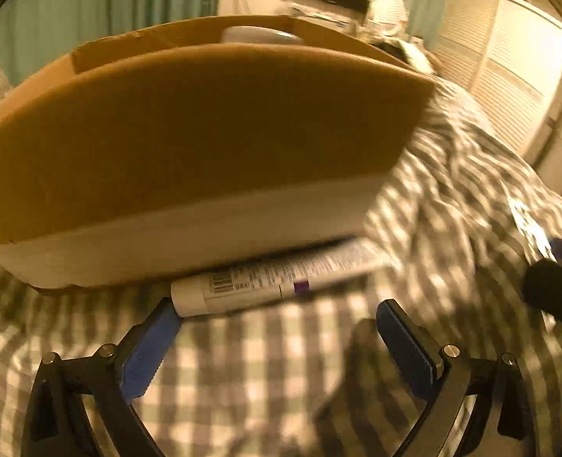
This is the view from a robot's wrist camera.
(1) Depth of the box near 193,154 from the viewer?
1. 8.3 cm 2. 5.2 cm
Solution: 2
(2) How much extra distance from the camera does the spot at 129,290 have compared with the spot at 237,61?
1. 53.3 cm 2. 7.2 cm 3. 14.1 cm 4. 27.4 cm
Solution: 2
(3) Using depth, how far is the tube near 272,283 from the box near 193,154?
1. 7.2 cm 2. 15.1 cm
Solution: 1
